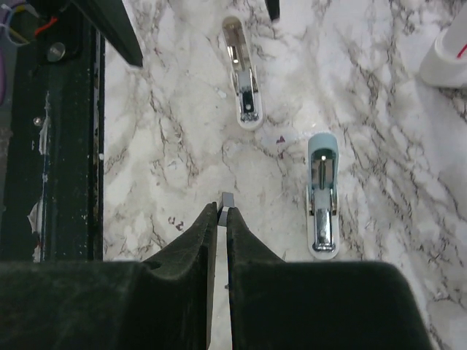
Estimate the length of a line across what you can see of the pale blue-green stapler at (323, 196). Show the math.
Actual span ~ 2.5 cm
Edge pixels: (307, 196), (337, 196)
Apparent span = 337 - 307 = 30 px
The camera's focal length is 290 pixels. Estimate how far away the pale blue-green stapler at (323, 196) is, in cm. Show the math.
Depth = focal length * actual span / apparent span = 290 * 2.5 / 30 = 24.2 cm
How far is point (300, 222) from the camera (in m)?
0.269
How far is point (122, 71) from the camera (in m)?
0.365
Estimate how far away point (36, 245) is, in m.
0.333
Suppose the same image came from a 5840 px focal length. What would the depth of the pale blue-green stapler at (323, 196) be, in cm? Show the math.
Depth = focal length * actual span / apparent span = 5840 * 2.5 / 30 = 486.7 cm
